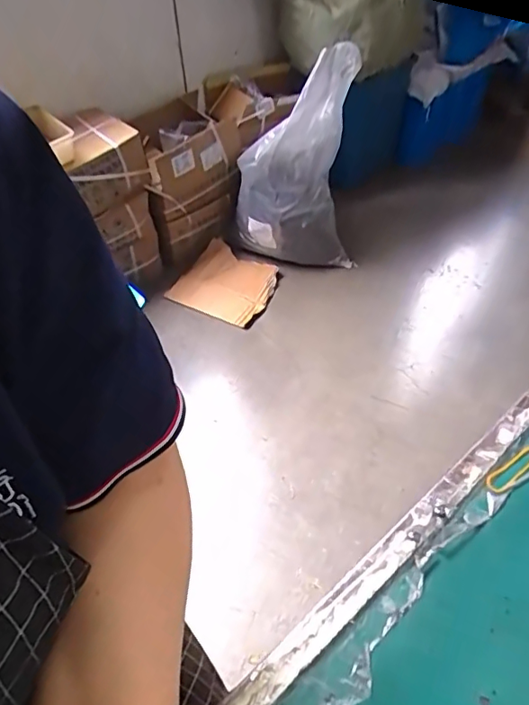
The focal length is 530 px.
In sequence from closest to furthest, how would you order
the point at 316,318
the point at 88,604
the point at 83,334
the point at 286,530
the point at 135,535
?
the point at 83,334
the point at 88,604
the point at 135,535
the point at 286,530
the point at 316,318

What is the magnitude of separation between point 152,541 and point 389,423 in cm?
110.5

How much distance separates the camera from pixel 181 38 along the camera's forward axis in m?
1.77

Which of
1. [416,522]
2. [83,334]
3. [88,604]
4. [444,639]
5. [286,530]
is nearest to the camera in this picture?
[83,334]

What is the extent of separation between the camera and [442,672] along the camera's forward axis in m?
0.30

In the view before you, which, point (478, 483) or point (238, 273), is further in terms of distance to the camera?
point (238, 273)

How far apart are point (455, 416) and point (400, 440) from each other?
14.0 cm

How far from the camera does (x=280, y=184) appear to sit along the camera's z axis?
1.61 m

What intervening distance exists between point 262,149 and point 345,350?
648 mm

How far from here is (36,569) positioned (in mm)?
202

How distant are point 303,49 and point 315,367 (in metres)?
1.17

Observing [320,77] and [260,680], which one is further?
[320,77]

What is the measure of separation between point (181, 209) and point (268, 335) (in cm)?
51.6

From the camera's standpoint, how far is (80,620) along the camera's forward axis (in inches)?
9.39

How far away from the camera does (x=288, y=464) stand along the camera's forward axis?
1262 mm

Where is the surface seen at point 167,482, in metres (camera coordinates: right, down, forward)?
(-0.057, 0.077, 0.312)

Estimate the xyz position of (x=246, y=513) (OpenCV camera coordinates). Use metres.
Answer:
(-0.039, 0.356, 1.162)

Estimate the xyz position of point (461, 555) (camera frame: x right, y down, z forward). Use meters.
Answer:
(0.128, 0.132, 0.344)

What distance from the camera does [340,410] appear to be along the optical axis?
1360mm

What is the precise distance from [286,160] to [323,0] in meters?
0.56

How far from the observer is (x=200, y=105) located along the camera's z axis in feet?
6.10

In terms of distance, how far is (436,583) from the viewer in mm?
333

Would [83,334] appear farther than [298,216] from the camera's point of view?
No
